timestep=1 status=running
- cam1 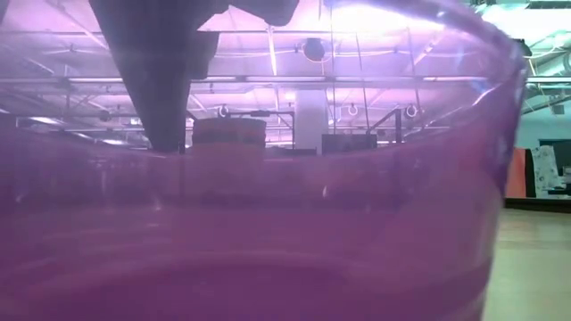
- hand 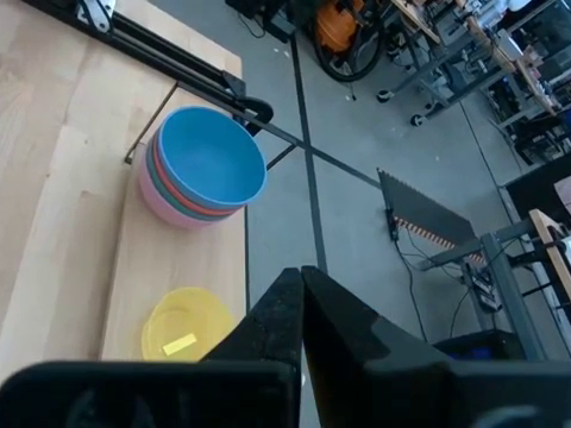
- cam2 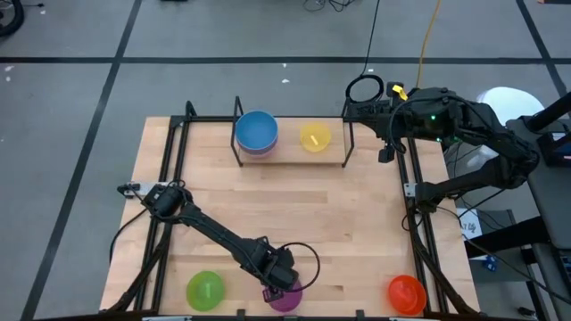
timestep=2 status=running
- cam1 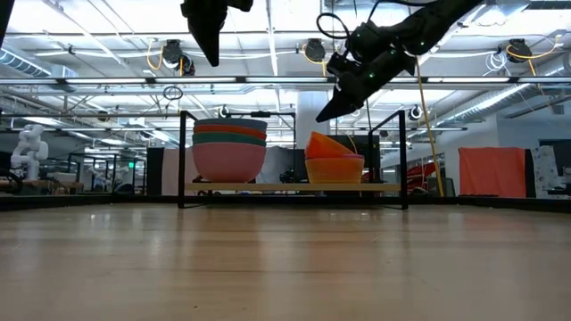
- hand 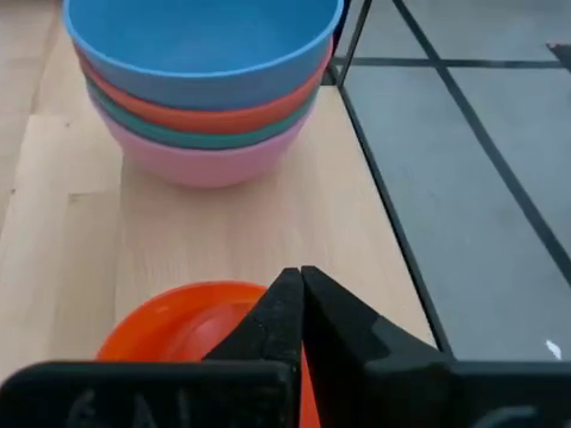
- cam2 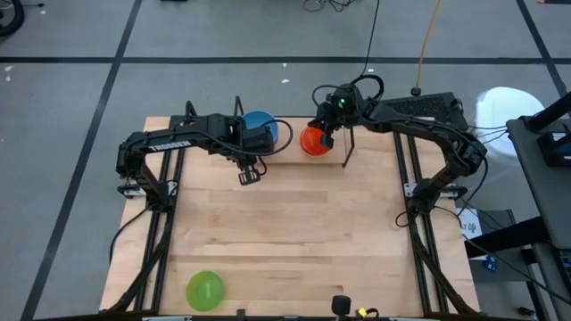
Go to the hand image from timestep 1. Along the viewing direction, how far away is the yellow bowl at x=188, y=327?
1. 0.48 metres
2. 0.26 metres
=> 1. 0.48 metres
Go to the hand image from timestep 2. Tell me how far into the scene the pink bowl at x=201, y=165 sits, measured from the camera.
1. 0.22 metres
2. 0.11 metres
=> 1. 0.22 metres
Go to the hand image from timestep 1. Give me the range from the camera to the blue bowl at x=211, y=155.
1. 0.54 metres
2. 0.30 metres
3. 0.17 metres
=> 1. 0.54 metres
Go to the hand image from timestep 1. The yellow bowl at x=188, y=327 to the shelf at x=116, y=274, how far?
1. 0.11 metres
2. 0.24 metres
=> 1. 0.11 metres
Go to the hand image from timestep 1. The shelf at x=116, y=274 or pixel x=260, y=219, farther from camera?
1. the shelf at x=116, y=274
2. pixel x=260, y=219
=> 2. pixel x=260, y=219
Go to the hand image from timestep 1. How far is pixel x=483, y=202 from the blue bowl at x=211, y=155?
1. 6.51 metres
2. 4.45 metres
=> 2. 4.45 metres
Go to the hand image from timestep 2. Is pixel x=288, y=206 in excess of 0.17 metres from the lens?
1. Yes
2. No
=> 1. Yes
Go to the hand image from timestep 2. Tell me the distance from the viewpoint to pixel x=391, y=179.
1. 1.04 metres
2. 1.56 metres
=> 2. 1.56 metres
